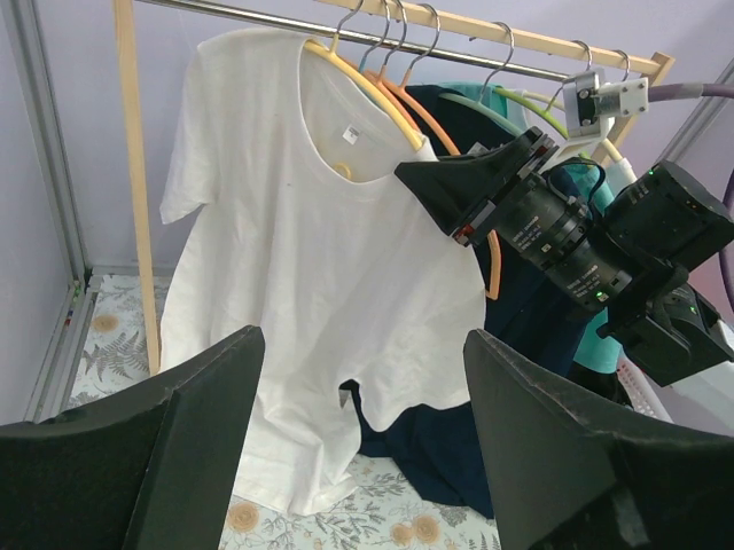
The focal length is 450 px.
From where the picture was taken, the spot at (x=443, y=460) is about 70 centimetres away.
A string stretched from the spot at (x=443, y=460) to the spot at (x=587, y=513) would measure 69 centimetres.
From the lens, the spot at (x=587, y=513) is about 7 centimetres away.
From where the picture was taken, the spot at (x=267, y=139) is about 48 centimetres away.
From the viewpoint of this photo, the spot at (x=432, y=205) is 39 centimetres away.
Given the spot at (x=474, y=399) and the spot at (x=216, y=20), the farther one from the lens is the spot at (x=216, y=20).
The distance between the camera and the spot at (x=291, y=218) comes out to 50 centimetres.
